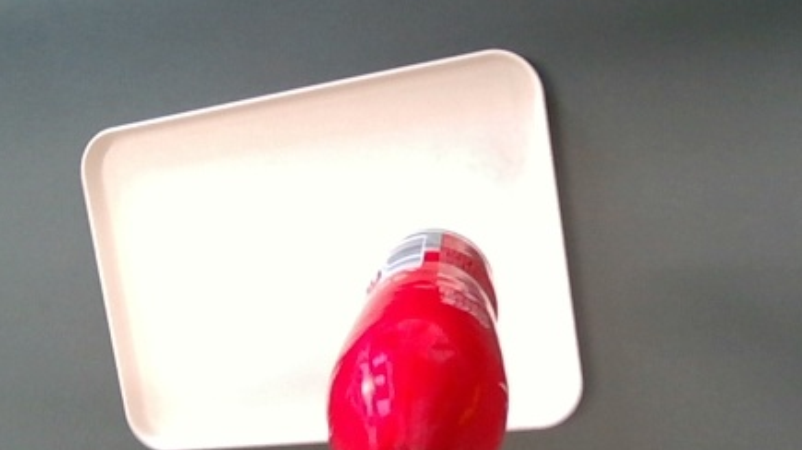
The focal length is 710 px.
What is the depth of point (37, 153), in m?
0.568
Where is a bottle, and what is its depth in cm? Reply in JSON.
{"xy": [417, 384], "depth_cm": 16.1}
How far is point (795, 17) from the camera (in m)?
0.432
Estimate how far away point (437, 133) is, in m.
0.490
